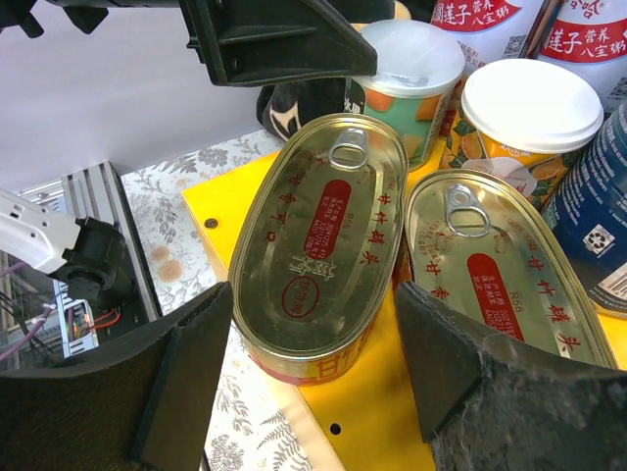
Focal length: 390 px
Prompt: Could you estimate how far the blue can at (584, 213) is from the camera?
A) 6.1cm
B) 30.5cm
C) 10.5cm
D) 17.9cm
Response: D

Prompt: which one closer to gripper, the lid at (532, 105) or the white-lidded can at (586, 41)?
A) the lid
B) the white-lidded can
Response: A

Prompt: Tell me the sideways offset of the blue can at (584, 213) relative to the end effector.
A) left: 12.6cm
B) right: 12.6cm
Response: B

